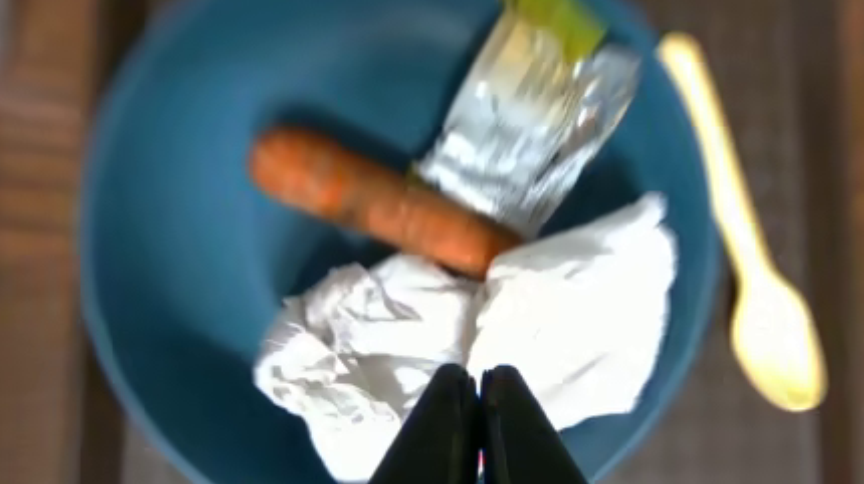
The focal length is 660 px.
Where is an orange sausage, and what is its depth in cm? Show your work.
Pixel: (376, 197)
Edge pixels: (367, 233), (396, 173)
Size in pixels = sqrt((396 - 367)^2 + (233 - 173)^2) = 67 px
True size ≈ 2.3 cm
Depth = focal length * true size / size in pixels = 660 * 2.3 / 67 = 22.7 cm
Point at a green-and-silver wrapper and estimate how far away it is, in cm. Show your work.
Pixel: (525, 117)
Edge pixels: (473, 207), (581, 3)
Size in pixels = sqrt((581 - 473)^2 + (207 - 3)^2) = 231 px
True size ≈ 8.2 cm
Depth = focal length * true size / size in pixels = 660 * 8.2 / 231 = 23.4 cm
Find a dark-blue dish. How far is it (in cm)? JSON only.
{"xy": [205, 149], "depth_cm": 22.9}
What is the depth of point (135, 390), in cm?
18.5
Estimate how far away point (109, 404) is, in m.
0.232
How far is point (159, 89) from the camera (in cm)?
20.6
